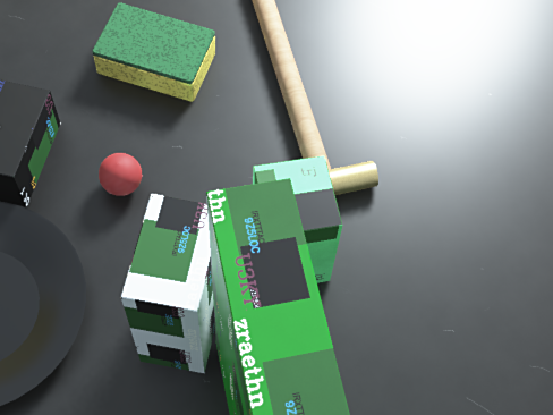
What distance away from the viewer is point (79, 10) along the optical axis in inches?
40.40

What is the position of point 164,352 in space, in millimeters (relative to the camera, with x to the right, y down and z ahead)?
(-99, 129, 796)

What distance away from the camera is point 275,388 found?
52.2cm

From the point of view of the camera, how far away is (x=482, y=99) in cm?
99.1

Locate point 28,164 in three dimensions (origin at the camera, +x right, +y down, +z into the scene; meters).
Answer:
(-0.242, -0.041, 0.886)

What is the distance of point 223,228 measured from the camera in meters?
0.570

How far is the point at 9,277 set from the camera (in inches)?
34.08

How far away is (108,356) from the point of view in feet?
2.743

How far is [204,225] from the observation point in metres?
0.728

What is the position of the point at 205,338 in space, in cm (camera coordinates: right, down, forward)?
(-6.2, 11.5, 78.6)

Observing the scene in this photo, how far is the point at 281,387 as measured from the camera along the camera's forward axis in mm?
523

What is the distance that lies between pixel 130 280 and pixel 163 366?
160 mm

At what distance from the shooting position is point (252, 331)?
1.766 ft
